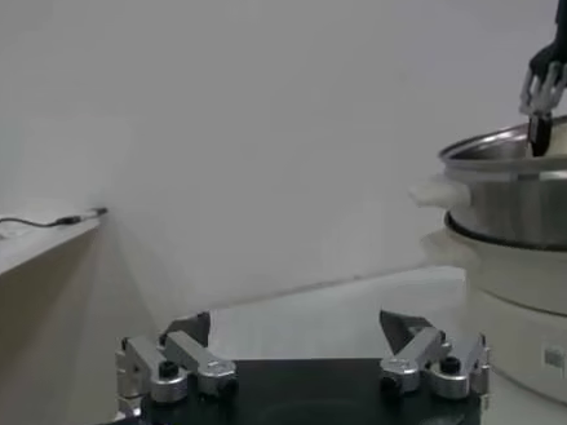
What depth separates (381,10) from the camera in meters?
0.663

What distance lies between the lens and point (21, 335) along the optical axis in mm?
798

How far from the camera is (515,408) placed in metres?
0.367

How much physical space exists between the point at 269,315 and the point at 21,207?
1.606 ft

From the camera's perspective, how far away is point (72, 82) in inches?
27.75

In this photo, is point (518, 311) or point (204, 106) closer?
point (518, 311)

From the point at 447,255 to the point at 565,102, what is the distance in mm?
438

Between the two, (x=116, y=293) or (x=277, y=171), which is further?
(x=116, y=293)

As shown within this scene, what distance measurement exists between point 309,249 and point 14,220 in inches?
19.80

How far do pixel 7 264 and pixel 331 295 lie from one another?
46.8 centimetres

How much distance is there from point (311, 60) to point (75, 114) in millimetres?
408

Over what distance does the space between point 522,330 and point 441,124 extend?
0.410 metres

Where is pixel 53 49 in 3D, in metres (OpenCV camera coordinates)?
(-0.383, -0.270, 0.696)

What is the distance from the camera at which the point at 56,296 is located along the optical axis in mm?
780

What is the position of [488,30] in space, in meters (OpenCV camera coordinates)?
(0.316, -0.280, 0.661)

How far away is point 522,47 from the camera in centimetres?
66.4

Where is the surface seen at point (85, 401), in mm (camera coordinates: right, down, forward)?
(-392, 374, 820)

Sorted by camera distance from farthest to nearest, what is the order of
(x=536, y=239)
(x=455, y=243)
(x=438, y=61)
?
(x=438, y=61), (x=455, y=243), (x=536, y=239)

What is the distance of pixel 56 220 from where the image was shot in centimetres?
70.3

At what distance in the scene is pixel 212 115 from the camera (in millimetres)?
706

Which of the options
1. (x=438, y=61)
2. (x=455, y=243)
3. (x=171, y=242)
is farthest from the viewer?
(x=171, y=242)

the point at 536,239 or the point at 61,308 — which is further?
the point at 61,308

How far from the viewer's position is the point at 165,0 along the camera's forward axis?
674 millimetres
